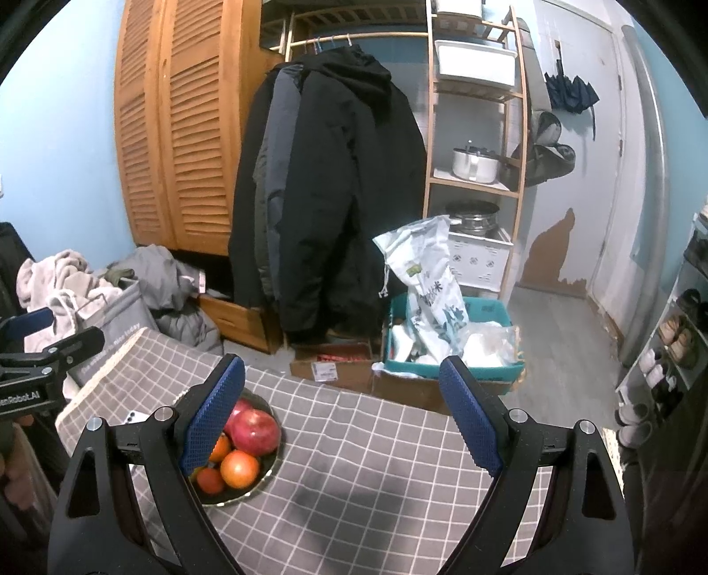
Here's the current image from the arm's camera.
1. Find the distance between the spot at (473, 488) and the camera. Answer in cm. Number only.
31.0
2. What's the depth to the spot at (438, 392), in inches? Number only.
23.6
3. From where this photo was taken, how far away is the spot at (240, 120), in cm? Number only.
61.4
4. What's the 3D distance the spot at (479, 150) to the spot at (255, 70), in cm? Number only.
70.5
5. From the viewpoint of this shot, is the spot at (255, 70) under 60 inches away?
yes
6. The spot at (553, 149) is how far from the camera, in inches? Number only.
21.4
